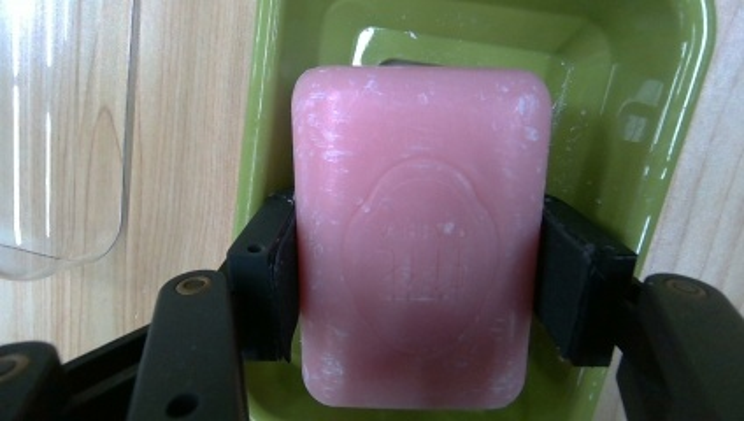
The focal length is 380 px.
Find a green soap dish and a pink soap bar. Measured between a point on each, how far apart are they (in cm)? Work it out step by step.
Green soap dish: pixel (616, 53), depth ≈ 9.2 cm
Pink soap bar: pixel (422, 139), depth ≈ 6.3 cm
Gap across the image ≈ 5.8 cm
Depth gap = 9.2 − 6.3 = 2.9 cm
Straight-line distance = √(gap across the image² + depth gap²) = √(5.8² + 2.9²) = 6.5 cm
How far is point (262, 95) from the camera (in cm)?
8.1
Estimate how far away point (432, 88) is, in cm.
6.3
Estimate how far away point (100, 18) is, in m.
0.12
